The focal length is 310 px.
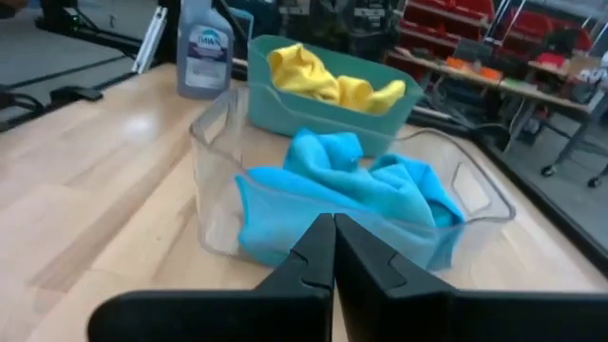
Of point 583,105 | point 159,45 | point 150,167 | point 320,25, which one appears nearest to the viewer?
point 150,167

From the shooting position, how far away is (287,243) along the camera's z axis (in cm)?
24.7

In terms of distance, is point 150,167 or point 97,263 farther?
point 150,167

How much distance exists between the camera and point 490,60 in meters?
3.033

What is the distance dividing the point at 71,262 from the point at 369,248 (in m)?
0.233

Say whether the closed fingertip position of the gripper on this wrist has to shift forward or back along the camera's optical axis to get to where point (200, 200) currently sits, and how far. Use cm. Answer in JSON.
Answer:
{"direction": "forward", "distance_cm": 14.2}

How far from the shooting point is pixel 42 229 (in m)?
0.231

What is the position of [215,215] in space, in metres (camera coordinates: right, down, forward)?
(-0.080, 0.037, 0.276)

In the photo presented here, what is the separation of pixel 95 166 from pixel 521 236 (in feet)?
1.700

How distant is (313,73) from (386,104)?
13.0 cm

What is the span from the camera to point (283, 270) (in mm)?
65

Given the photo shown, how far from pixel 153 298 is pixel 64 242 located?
255 millimetres

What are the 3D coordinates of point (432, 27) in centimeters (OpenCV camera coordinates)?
(143.3, -164.6, 344.0)

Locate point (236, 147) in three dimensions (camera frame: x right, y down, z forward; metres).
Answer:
(-0.094, -0.035, 0.419)

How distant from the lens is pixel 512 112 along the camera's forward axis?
3409 mm

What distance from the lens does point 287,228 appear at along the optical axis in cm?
24.4

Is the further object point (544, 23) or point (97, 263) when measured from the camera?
point (544, 23)

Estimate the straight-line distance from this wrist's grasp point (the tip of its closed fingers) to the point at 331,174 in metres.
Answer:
0.177

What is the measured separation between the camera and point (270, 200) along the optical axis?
236 mm

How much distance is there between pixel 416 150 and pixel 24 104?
486mm

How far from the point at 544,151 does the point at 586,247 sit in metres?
4.002

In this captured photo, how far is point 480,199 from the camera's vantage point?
0.891ft

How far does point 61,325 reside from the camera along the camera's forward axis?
0.592 ft

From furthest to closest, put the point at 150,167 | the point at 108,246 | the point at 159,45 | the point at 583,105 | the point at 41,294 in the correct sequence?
1. the point at 583,105
2. the point at 159,45
3. the point at 150,167
4. the point at 108,246
5. the point at 41,294

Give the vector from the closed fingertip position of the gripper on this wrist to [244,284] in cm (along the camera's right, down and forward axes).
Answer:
(-5.7, 6.6, 12.6)

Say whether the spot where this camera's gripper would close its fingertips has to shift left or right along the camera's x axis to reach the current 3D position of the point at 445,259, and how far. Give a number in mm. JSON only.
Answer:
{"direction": "right", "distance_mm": 115}

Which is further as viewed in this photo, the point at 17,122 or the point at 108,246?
the point at 17,122
